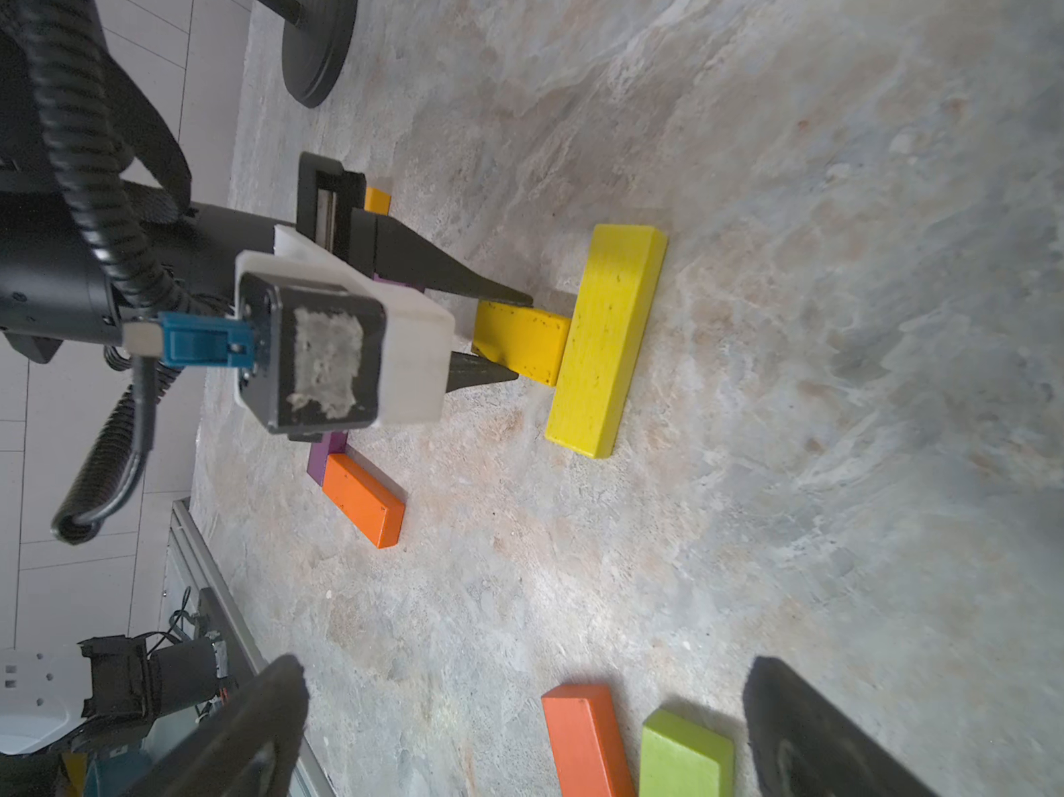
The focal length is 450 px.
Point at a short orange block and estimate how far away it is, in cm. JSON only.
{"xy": [586, 742], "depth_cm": 19.2}
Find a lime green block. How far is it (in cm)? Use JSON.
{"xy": [689, 756], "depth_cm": 16.4}
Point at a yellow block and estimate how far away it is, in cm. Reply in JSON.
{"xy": [626, 253], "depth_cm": 19.0}
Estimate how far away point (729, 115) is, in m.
0.177
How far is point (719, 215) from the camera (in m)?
0.178
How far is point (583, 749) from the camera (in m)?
0.193
